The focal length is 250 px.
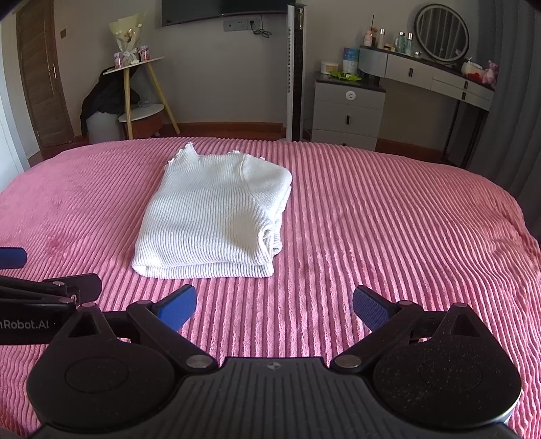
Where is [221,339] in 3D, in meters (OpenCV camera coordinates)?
(-0.055, 0.115, 0.244)

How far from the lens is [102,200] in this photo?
0.412m

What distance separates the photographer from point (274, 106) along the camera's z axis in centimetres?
174.5

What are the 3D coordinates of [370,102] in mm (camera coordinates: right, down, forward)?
(536, -701, 1206)

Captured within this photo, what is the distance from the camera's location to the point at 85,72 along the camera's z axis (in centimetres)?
152.9

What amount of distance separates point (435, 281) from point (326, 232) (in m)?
0.173

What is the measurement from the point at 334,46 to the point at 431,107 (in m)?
0.817

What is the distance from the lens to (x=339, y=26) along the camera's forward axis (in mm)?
1202

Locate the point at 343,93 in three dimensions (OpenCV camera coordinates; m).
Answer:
(0.377, -0.739, 1.204)

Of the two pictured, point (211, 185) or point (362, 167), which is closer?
point (211, 185)

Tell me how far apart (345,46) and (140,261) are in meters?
1.710

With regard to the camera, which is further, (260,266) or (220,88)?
(220,88)

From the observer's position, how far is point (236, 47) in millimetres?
1452

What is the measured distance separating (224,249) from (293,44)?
1420mm

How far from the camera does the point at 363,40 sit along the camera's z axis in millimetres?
1232

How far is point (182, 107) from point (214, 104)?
279 millimetres

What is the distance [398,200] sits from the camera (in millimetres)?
418

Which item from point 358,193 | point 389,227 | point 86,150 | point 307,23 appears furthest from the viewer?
point 307,23

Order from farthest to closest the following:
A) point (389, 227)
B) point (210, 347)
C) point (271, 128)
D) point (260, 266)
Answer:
1. point (271, 128)
2. point (389, 227)
3. point (260, 266)
4. point (210, 347)

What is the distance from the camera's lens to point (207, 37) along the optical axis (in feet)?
4.604

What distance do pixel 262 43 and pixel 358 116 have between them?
34.21 inches

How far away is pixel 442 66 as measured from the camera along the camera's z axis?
1.015 meters

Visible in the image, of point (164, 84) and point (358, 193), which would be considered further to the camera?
point (164, 84)
